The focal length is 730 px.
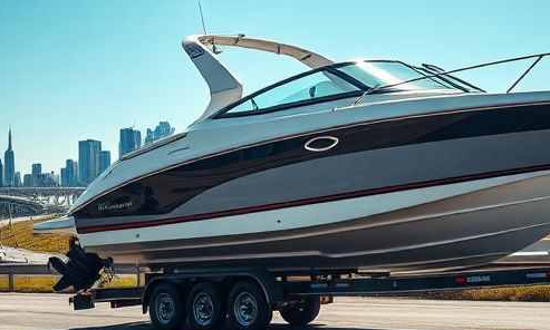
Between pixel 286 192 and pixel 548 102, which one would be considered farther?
pixel 286 192

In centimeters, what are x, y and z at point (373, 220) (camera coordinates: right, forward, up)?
(129, 955, -72)

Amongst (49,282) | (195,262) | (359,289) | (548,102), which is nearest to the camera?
(548,102)

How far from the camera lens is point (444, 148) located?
9000 mm

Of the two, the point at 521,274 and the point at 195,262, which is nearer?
the point at 521,274

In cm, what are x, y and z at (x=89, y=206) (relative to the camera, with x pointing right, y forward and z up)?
(-325, 1327, -73)

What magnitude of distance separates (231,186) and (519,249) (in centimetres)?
418

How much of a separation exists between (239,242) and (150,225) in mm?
1930

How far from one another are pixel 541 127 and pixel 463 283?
2173 millimetres

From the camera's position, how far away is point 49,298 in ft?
69.0

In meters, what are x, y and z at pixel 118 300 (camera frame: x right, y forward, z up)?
(-2.65, 12.83, -2.31)

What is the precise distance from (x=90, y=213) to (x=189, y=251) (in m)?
2.46

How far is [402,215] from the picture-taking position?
9.37m

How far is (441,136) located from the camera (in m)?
9.00

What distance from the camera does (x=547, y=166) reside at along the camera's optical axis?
8.57 meters

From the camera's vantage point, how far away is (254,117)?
11001mm

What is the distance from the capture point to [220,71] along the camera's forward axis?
485 inches

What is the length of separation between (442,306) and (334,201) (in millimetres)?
5586

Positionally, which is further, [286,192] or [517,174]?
[286,192]

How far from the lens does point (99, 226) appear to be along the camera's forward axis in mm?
13063

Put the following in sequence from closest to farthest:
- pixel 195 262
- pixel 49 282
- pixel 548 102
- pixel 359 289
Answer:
pixel 548 102 < pixel 359 289 < pixel 195 262 < pixel 49 282

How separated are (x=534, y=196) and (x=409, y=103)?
1.95 m

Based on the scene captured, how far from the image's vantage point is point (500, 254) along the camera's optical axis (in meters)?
9.61
